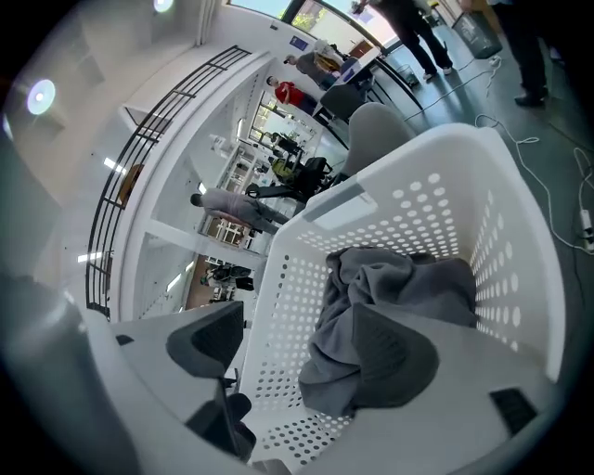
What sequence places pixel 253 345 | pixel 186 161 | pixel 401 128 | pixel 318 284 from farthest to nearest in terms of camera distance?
pixel 186 161, pixel 401 128, pixel 318 284, pixel 253 345

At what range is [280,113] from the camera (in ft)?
15.159

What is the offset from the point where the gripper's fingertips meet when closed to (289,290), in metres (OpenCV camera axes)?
(-0.005, 0.041, 0.123)

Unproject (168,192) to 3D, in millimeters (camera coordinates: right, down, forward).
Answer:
(-2482, -843, 2099)

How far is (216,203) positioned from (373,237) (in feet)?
7.207

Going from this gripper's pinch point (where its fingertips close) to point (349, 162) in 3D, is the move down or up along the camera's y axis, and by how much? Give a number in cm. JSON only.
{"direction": "up", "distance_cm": 48.3}

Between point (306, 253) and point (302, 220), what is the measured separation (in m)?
0.089

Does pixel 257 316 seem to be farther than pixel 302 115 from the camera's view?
No

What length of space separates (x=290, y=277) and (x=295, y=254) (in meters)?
0.043

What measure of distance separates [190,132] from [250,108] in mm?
4318

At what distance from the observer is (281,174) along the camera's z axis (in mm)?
2192

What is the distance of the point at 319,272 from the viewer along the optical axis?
265 millimetres

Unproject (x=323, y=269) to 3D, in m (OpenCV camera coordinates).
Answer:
(0.053, 0.067, 0.269)

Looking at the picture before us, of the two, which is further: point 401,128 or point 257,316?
point 401,128

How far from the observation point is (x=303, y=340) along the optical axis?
0.214 m

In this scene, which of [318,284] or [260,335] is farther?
[318,284]

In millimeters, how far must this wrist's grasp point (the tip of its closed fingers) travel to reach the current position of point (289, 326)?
145

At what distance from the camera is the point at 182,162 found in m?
2.051

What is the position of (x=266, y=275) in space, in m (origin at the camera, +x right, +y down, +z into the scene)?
(-0.048, 0.064, 0.220)

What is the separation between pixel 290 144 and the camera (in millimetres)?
4615

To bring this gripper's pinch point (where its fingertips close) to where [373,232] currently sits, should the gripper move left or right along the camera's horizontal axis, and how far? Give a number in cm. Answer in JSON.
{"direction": "right", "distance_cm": 10.7}

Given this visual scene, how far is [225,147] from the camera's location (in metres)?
2.283

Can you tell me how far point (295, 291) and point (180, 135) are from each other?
319.7cm

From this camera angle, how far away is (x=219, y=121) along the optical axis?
2.579 meters

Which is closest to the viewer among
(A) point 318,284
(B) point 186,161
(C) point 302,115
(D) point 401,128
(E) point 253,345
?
(E) point 253,345

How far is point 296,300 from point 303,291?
0.020m

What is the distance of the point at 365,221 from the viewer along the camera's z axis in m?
0.154
